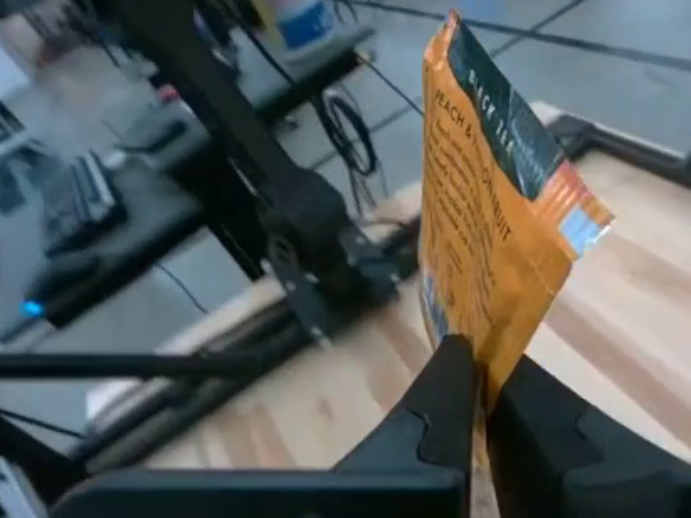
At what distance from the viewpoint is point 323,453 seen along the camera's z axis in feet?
1.716

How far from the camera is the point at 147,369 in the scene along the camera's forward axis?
58.4cm

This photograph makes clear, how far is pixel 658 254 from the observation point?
50.0 centimetres

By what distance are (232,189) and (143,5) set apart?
0.520m

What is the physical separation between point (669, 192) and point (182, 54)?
505 millimetres

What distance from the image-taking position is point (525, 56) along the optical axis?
2.988 metres

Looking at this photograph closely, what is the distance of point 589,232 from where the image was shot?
0.073 metres

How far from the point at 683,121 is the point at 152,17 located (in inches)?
83.21

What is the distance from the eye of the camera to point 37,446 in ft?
1.961

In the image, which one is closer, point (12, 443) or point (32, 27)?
point (12, 443)

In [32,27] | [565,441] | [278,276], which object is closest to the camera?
[565,441]

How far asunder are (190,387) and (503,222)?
0.628 meters

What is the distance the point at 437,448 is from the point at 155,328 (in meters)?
2.361

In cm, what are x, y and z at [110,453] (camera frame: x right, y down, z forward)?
(-26.0, 21.8, 64.9)

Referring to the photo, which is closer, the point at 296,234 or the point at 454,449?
the point at 454,449

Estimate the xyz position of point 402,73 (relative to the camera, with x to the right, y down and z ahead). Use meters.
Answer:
(0.370, -1.179, 3.435)

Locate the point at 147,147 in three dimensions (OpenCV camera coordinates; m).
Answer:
(-0.331, -0.190, 0.977)

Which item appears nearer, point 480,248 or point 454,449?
point 454,449

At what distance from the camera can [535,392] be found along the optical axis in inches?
2.99

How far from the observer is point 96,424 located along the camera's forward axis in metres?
0.694

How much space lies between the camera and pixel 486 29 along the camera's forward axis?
3516 millimetres

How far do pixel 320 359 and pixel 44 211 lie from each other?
79.5 cm

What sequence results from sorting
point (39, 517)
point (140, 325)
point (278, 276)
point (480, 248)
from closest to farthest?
point (480, 248)
point (39, 517)
point (278, 276)
point (140, 325)
